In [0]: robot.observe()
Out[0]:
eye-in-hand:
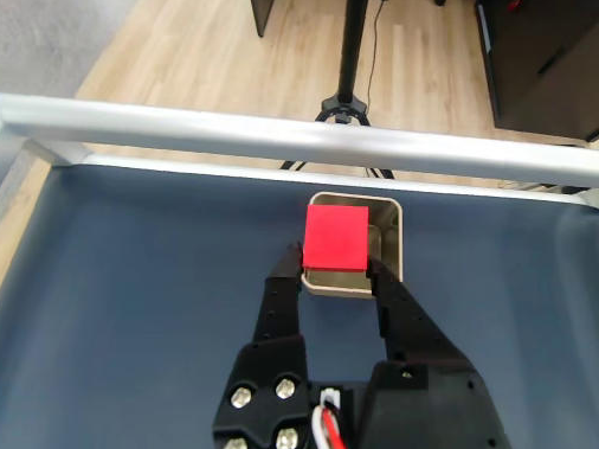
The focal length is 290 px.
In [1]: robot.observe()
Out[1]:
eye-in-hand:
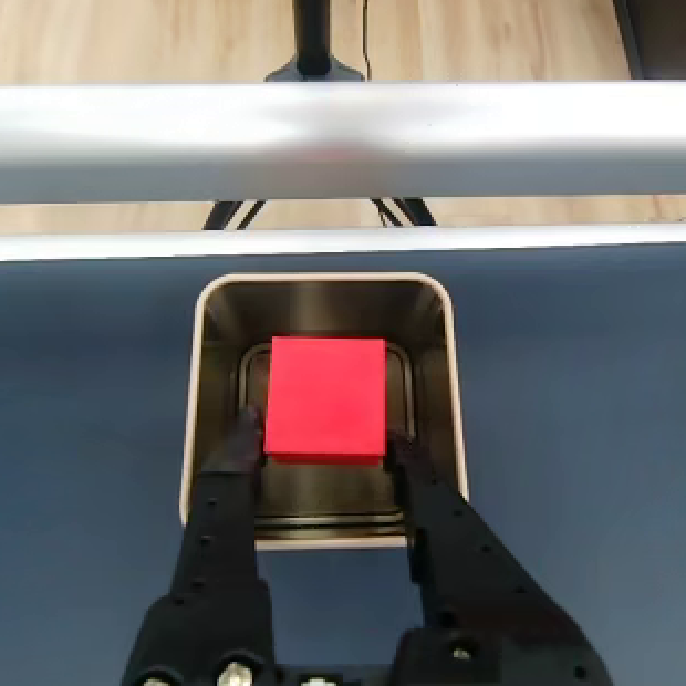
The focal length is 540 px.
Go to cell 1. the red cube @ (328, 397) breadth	0.032 meters
